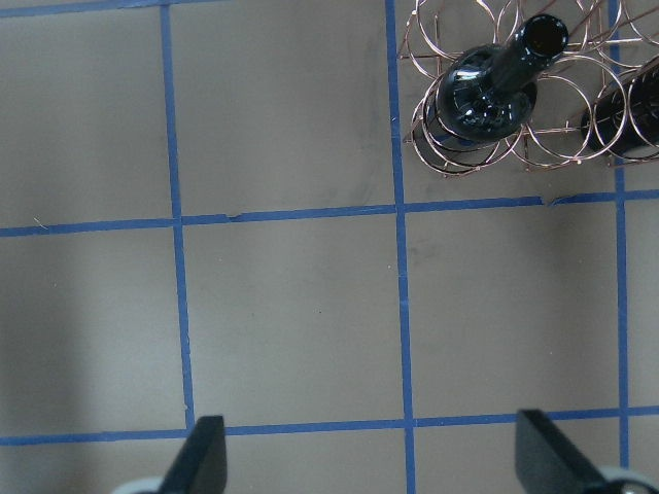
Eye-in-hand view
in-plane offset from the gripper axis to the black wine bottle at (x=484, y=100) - Right: 0.10 m, up: 0.15 m.
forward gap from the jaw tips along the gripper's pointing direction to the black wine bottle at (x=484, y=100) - 0.19 m.
